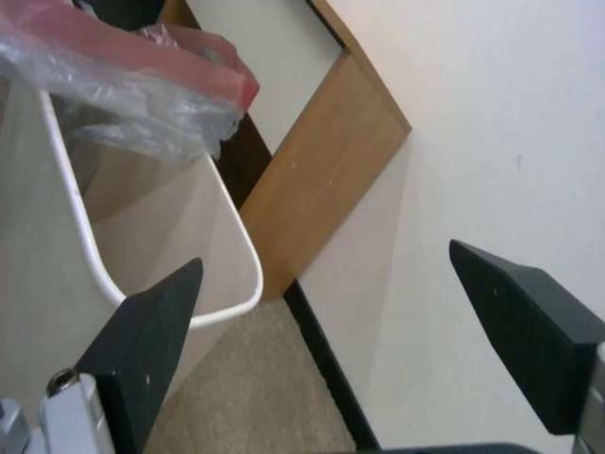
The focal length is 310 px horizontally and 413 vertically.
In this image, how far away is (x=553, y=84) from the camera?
0.555 m

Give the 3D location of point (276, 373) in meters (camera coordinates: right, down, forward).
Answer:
(-0.058, 0.247, 0.701)

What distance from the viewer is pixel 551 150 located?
21.77 inches

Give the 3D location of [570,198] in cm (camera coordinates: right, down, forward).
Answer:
(47.3, -4.1, 53.6)

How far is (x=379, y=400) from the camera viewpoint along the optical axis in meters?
0.707

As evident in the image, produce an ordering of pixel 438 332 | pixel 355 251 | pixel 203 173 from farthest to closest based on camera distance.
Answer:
pixel 355 251 > pixel 438 332 > pixel 203 173

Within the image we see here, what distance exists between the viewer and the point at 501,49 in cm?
59.9

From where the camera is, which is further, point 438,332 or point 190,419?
point 438,332

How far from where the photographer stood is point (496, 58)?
1.979 ft

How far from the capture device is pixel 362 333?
0.733 m

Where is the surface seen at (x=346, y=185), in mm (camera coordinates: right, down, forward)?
(92, -70, 645)

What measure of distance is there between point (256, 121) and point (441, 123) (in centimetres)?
40.9

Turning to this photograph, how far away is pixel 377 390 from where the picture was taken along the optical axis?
2.325 feet

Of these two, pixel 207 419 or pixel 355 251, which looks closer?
pixel 207 419

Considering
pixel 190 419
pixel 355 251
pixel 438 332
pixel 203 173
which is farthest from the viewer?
pixel 355 251

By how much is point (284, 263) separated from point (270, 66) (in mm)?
353

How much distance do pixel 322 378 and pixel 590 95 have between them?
694mm

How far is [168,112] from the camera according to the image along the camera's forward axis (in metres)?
0.282

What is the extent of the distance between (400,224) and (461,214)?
125 mm

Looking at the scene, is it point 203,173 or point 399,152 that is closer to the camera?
point 203,173

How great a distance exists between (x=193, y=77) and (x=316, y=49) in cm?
19.9

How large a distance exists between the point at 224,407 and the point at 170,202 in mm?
343

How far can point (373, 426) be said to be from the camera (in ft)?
2.335
